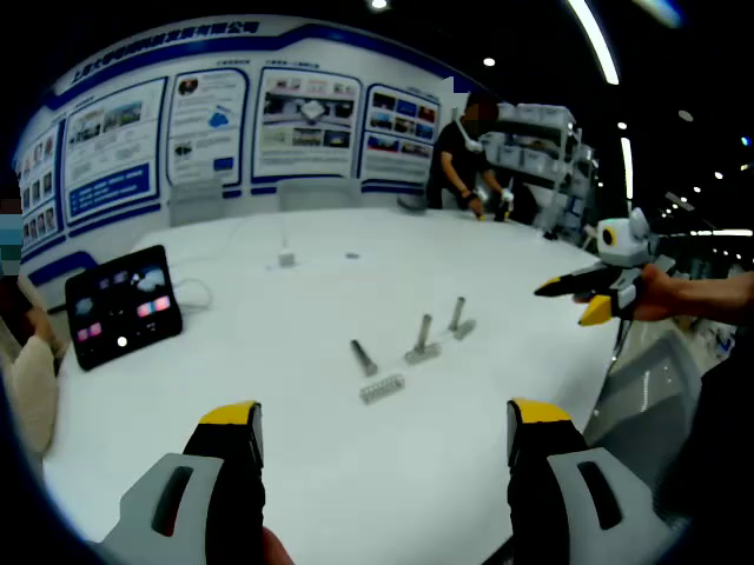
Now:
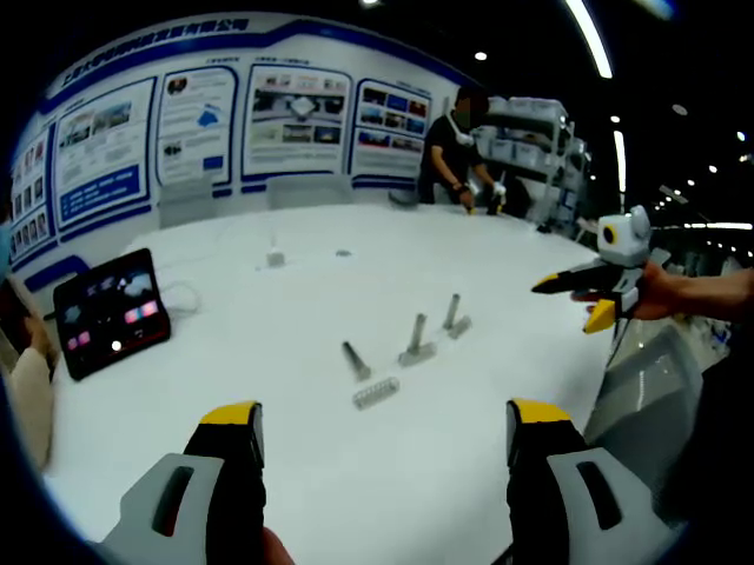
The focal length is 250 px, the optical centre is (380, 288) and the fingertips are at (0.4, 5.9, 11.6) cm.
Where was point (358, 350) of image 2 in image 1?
[366, 348]
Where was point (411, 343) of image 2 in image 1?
[418, 342]
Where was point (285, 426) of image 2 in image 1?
[290, 422]
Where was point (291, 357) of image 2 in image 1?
[299, 354]
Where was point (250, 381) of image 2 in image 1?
[257, 378]
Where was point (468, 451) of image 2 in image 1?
[469, 448]
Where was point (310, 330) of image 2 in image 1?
[318, 328]
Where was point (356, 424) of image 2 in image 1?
[360, 421]
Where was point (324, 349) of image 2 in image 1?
[332, 346]
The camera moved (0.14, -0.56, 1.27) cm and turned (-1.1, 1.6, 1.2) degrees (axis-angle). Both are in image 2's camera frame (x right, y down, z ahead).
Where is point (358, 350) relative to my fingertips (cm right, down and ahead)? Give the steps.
Match in image 1: (366, 348)
Lens distortion: small
Without the rotation = (366, 348) rotated by (1.1, -1.6, -1.2) degrees = (360, 343)
Disparity in y = 343 − 350 = -7 px, too small to triangulate
Depth ≈ 31.9 cm
Right of the camera ≈ -2.9 cm
Down from the camera ≈ 8.1 cm
From the fingertips = (right, down, depth) − fingertips = (-2.9, 8.1, 31.9) − (0.4, 5.9, 11.6) = (-3.3, 2.2, 20.3) cm
Between the fingers? no
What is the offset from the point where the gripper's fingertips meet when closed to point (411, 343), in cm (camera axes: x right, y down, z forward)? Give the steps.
Match in image 1: (418, 342)
Lens distortion: small
Without the rotation = (418, 342) rotated by (1.1, -1.6, -1.2) degrees = (412, 336)
Disparity in y = 336 − 343 = -7 px, too small to triangulate
Depth ≈ 32.0 cm
Right of the camera = (x − centre x) × depth ÷ focal length = (411 − 380) × 32.0 ÷ 250 = 4.0 cm
Down from the camera = (y − centre y) × depth ÷ focal length = (343 − 288) × 32.0 ÷ 250 = 7.0 cm
From the fingertips = (right, down, depth) − fingertips = (4.0, 7.0, 32.0) − (0.4, 5.9, 11.6) = (3.6, 1.1, 20.4) cm
Between the fingers? no
